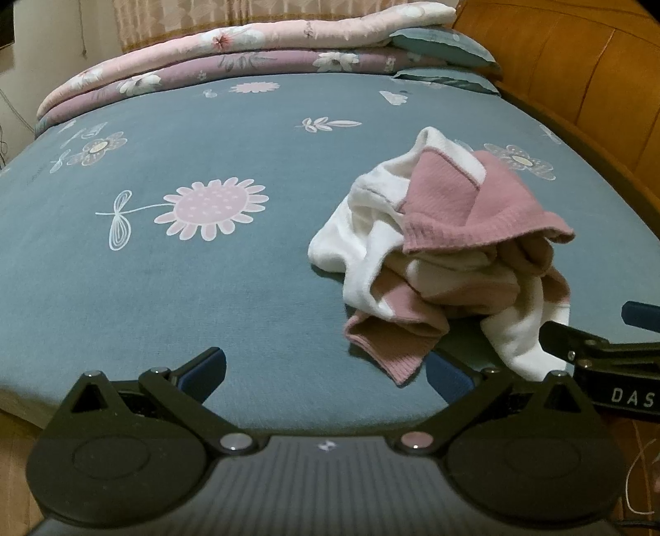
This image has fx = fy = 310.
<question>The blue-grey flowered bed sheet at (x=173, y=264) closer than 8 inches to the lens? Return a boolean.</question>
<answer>False</answer>
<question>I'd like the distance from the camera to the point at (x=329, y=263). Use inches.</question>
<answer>10 inches</answer>
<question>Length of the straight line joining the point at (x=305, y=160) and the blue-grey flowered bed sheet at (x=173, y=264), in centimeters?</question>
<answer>24 centimeters</answer>
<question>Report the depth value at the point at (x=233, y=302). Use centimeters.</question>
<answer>25 centimeters</answer>
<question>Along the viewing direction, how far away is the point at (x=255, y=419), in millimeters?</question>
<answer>183 millimeters</answer>
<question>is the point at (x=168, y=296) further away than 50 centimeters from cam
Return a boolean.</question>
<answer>False</answer>
